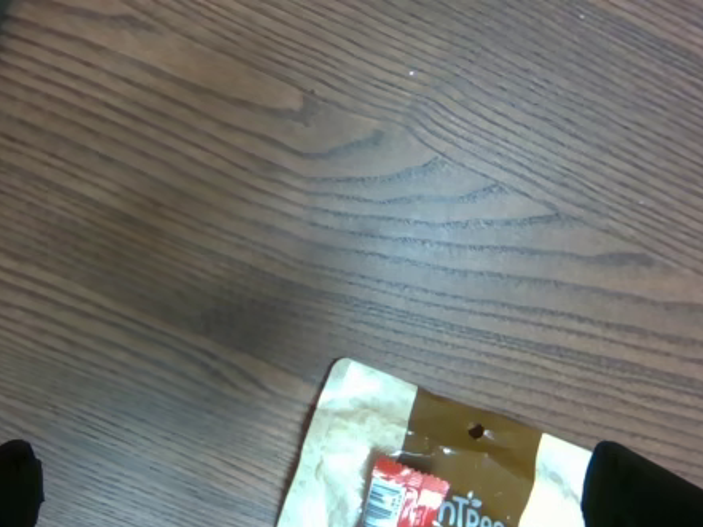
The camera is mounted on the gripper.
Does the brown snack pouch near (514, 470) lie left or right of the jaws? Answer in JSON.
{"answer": "right"}

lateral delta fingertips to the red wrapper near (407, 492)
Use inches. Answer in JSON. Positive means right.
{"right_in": 1.8}

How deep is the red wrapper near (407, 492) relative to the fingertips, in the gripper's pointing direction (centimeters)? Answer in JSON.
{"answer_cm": 9.6}

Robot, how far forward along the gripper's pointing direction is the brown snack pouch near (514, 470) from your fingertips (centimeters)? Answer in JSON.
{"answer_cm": 12.0}

